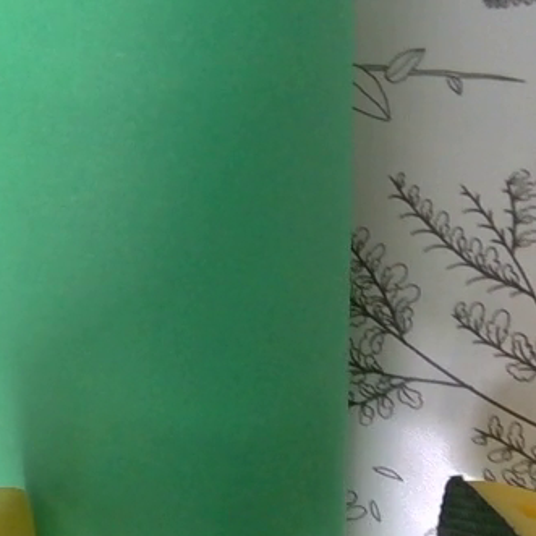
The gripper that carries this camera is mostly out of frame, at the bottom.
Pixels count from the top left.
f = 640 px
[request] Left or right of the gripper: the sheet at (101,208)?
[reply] left
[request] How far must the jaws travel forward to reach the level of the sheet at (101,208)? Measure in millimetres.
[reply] 6 mm
